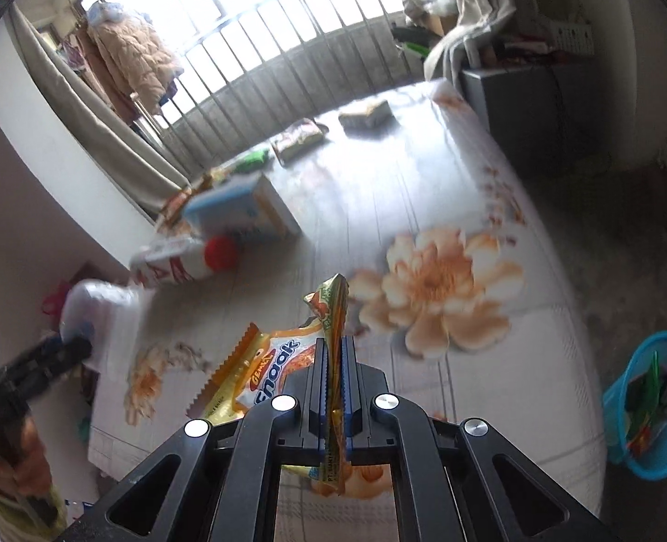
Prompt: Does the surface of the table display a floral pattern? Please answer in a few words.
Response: Yes, it displays large flowers.

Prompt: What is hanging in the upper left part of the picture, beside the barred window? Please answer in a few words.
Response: Clothing, including a puffy jacket

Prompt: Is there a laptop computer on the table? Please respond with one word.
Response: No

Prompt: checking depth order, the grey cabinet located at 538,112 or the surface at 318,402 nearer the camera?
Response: Closer: the surface at 318,402

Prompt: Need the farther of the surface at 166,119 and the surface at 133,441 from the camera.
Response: The surface at 166,119 is further away.

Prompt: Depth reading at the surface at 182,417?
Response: Its depth is about 10.4 inches.

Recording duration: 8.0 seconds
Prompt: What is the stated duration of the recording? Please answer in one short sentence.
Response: The stated duration of the recording is 8.0 seconds.

